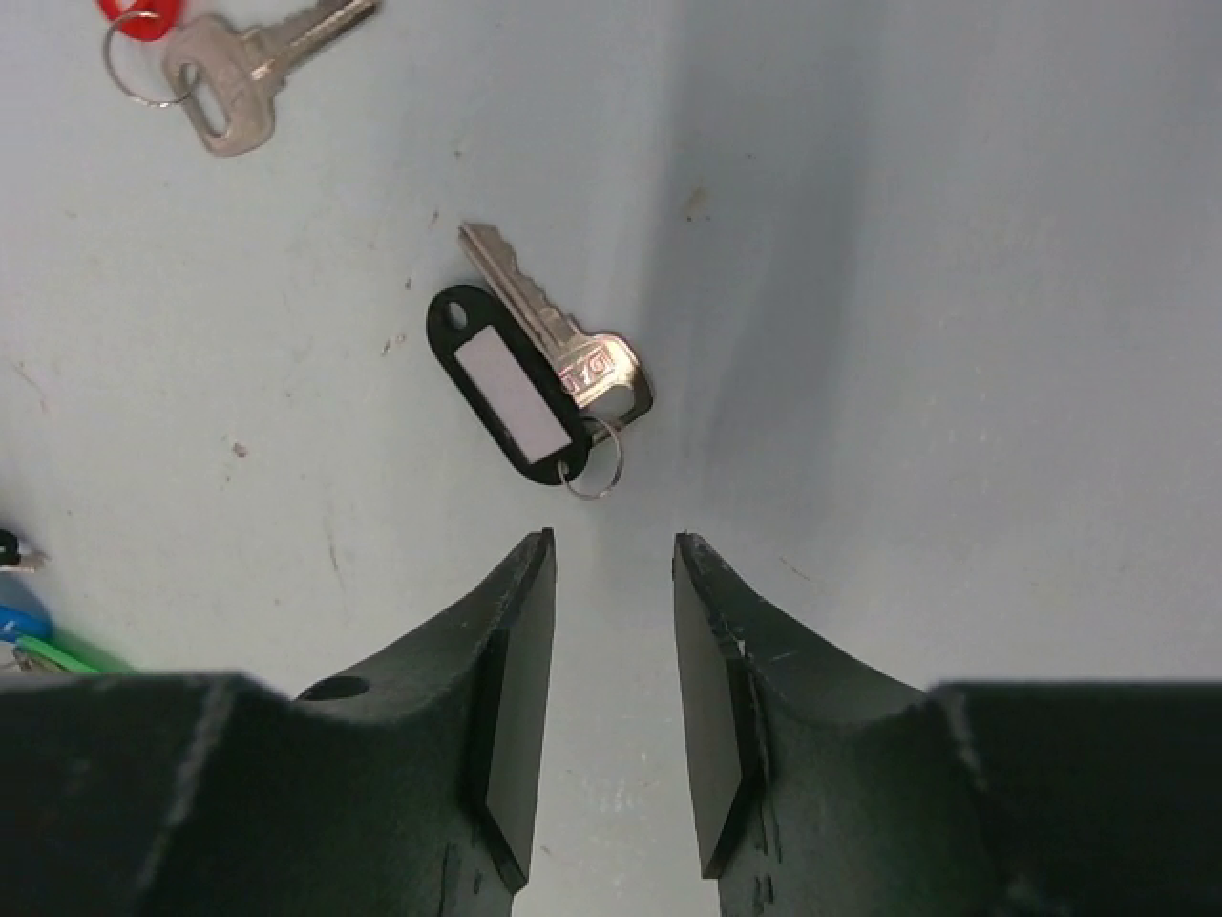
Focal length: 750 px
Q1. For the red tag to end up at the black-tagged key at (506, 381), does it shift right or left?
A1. right

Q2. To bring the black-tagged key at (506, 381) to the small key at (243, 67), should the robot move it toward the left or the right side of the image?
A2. left

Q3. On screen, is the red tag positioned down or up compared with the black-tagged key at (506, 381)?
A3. up

